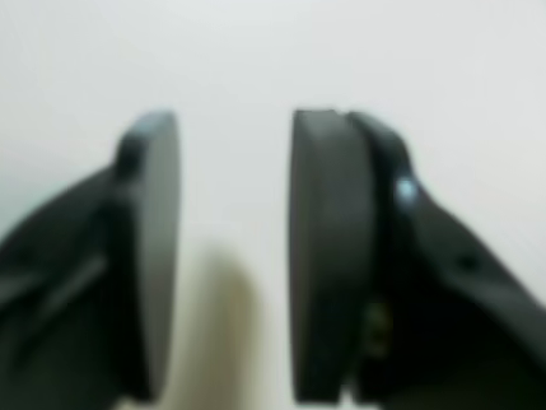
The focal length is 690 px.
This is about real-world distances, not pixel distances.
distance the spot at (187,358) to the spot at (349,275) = 6.3 cm
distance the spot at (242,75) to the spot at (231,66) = 0.3 cm
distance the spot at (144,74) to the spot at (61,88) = 1.6 cm
